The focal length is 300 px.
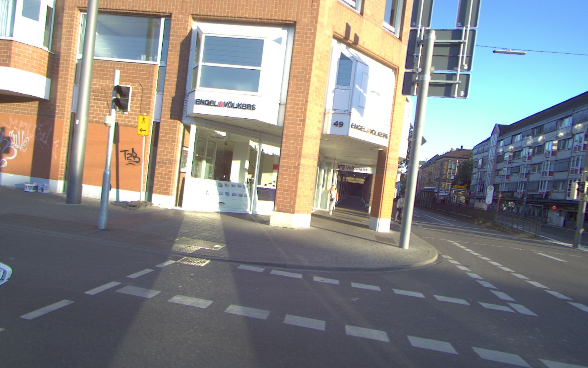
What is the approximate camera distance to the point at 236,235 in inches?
303

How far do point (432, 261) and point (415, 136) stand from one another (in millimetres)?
3517

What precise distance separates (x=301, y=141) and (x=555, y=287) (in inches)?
290

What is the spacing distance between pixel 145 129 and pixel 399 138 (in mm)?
9746

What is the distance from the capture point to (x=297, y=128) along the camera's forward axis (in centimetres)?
993

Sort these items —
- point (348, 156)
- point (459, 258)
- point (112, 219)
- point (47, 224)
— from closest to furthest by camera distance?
point (47, 224)
point (112, 219)
point (459, 258)
point (348, 156)

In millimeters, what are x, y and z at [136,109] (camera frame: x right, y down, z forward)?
(-5593, -2797, 10649)

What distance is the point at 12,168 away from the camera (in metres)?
11.2

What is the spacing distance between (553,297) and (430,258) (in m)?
2.63

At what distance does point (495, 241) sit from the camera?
14.4 metres

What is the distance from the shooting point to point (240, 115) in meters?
9.64

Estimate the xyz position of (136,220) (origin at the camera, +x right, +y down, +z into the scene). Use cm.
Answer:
(-427, 73, 811)

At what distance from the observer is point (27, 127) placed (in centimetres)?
1118

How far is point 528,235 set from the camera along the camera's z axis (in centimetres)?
1851

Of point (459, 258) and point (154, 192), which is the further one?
point (154, 192)

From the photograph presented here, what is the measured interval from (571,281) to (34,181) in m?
17.0

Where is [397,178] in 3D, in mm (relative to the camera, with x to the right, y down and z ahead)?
(5415, -688, 15994)

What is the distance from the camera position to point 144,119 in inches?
384

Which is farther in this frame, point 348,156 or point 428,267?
point 348,156

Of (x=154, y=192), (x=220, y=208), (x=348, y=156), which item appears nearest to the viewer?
(x=154, y=192)

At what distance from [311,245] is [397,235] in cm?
609

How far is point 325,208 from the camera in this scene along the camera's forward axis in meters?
19.1

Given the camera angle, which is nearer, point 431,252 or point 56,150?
point 431,252
